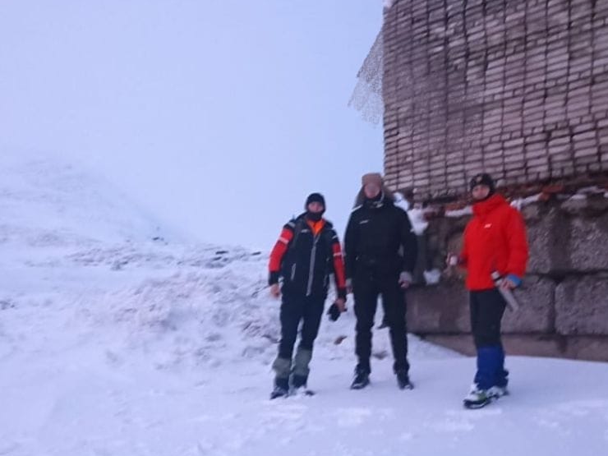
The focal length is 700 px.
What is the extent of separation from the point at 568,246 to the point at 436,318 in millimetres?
1545

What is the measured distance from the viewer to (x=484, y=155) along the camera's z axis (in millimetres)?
6733

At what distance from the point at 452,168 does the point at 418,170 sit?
41 centimetres

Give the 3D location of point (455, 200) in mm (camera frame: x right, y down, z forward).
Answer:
(1498, -274, 6987)

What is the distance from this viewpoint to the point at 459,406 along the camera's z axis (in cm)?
499

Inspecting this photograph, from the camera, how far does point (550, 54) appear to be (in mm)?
6390

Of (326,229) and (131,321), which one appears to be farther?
(131,321)

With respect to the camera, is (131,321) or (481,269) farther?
(131,321)

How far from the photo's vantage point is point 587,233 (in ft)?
19.5

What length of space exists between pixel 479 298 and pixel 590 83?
2270 mm

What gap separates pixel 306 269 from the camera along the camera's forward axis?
6.16 m

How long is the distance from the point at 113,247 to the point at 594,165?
13.2 meters

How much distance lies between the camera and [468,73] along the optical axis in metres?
6.99

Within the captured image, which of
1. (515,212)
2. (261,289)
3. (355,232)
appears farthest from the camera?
(261,289)

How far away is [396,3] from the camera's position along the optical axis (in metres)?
7.76

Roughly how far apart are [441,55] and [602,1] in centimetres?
163

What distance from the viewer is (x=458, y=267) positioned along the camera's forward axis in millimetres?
5634

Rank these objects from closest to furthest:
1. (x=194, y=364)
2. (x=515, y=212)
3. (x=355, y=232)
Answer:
1. (x=515, y=212)
2. (x=355, y=232)
3. (x=194, y=364)

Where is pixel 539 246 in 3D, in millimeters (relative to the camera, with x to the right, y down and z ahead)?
(2068, 168, 6210)

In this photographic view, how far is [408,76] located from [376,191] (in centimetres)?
189

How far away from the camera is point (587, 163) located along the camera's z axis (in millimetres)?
6007

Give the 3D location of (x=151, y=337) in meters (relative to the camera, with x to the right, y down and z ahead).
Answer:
(-1.72, 1.23, 7.89)

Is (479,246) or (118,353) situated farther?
(118,353)
